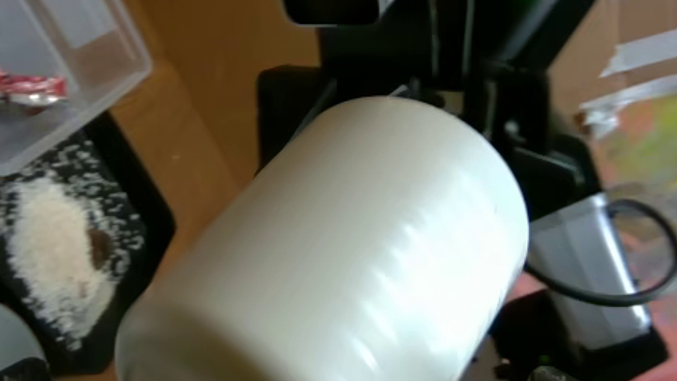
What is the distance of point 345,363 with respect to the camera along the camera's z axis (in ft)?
0.29

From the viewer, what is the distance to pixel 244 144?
37.15 inches

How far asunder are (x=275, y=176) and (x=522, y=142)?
185mm

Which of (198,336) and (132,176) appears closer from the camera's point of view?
(198,336)

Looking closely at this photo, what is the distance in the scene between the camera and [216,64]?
86.9cm

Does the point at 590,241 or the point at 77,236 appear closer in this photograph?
the point at 590,241

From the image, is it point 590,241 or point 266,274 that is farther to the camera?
point 590,241

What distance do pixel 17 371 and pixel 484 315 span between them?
0.327 feet

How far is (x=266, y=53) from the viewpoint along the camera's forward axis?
866 mm

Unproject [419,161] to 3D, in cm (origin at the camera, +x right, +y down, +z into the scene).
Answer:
(1.9, -0.7, 12.4)

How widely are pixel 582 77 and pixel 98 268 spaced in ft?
3.16

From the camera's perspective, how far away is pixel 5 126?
1.415 ft

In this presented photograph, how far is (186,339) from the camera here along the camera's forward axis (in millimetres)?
88

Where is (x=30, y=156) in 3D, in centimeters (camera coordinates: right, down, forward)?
(-22.0, -2.5, 33.2)

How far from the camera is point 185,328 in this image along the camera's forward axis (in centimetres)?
8.8

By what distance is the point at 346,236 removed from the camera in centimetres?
10.4
